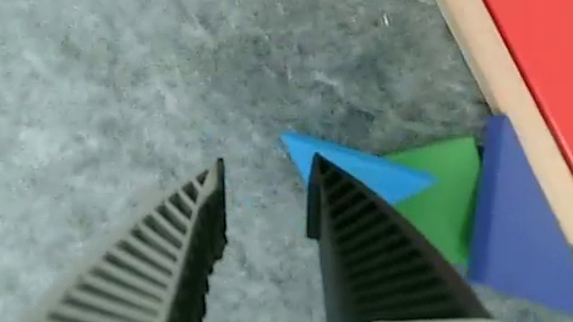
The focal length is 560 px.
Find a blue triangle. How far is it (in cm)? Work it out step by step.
Pixel: (520, 250)
Edges: (470, 252), (553, 212)
Span in the image = √((553 − 470)² + (252 − 212)²) = 92 px
True span ≈ 2.6 cm
Depth = focal length × true span / span in the image = 560 × 2.6 / 92 = 15.8 cm
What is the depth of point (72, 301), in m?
0.083
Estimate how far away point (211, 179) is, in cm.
11.7
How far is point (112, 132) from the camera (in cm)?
16.6
